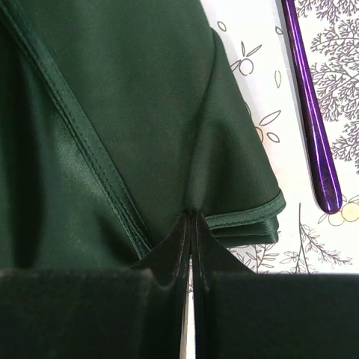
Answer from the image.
**Is the spot at pixel [175, 23] more distant from the camera than 50mm? Reply YES or NO.**
YES.

**Judge whether the napkin @ [105, 113] lies more than 200mm away from the camera. Reply YES or NO.**
NO.

**What's the length of the vector from the spot at pixel [205, 232] to the napkin @ [105, 113], in millimeters?**
76mm.

**Depth reading at the spot at pixel [121, 55], in millimeters?**
134mm.

**camera to the spot at pixel [205, 232] distance pls
Answer in millimeters.**
115mm.

**how far away is the spot at pixel [135, 176] from the camera in this shot
Answer in millimeters.**
151mm.

**Estimate how far from the lens the spot at pixel [62, 172] is. Answer in millimeters.**
158mm.

**Quick one: depth of the spot at pixel [51, 140], in millimeters?**
154mm.

